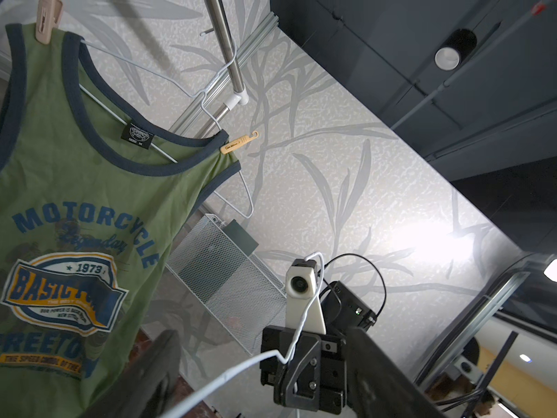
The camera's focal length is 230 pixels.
depth from camera for the surface at (16, 21)
I need it in centimetres. Round it. Number only.
30
depth from camera for the surface at (140, 131)
I need it in centimetres. Round it. Number only.
33
depth from camera for the surface at (467, 286)
I need it in centimetres. Round it. Number only.
75
depth from camera for the surface at (68, 111)
I need it in centimetres. Round it. Number only.
30
depth from camera for the surface at (48, 266)
I need it in centimetres. Round it. Number only.
32
depth from camera for the surface at (160, 16)
I need it in centimetres. Round it. Number only.
47
